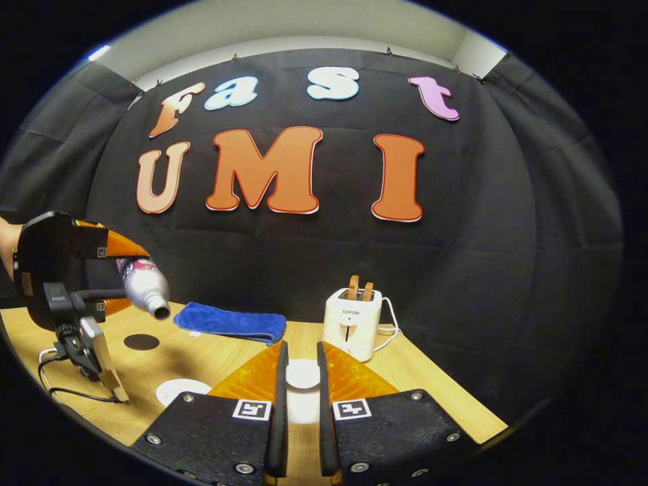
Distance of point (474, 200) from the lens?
53.1 cm
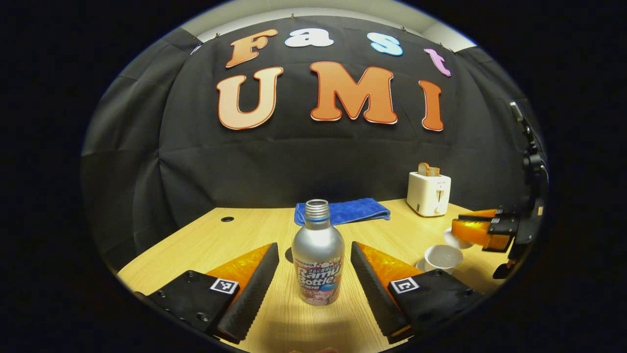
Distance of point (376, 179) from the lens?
61.3 cm
